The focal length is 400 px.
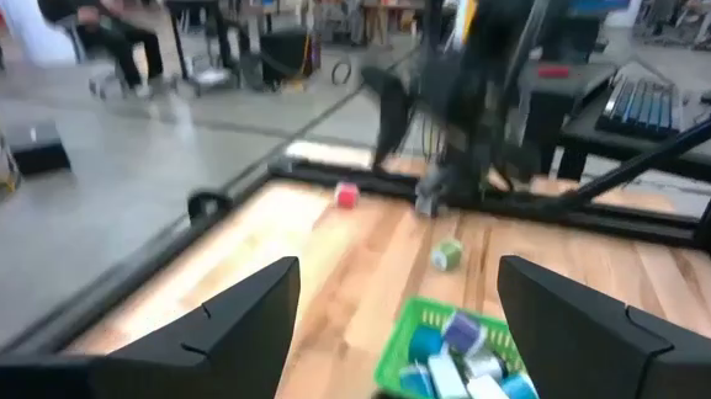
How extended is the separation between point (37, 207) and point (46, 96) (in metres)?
2.66

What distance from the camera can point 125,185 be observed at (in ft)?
8.67

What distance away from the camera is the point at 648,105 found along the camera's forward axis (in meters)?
0.89

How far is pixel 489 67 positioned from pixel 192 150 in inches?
123.09

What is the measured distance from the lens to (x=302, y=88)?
4732 millimetres

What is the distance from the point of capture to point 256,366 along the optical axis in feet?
0.25

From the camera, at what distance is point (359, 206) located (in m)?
0.70

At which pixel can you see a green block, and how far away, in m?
(446, 255), 0.535 m

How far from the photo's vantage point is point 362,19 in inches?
203.75

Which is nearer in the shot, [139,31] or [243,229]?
[243,229]

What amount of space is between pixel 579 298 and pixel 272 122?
3.76 m

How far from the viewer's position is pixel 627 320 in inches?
2.64

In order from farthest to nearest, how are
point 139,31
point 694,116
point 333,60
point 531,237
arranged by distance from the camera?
point 333,60
point 139,31
point 694,116
point 531,237

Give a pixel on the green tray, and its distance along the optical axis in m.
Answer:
(454, 357), 0.382 m

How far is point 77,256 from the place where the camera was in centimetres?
199.3

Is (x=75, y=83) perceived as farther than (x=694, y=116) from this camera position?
Yes

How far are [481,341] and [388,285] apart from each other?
0.546 ft

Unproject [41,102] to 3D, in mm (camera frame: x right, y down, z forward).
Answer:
(-3278, -1009, 4197)

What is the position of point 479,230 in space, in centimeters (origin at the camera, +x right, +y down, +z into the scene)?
(19.7, 5.0, 62.6)
